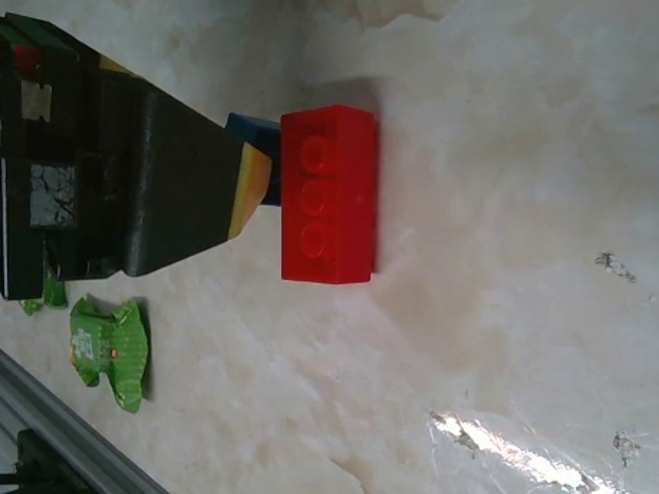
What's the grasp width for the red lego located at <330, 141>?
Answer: ~37mm
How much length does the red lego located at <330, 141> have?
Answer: ~63mm
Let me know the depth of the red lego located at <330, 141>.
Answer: ~203mm
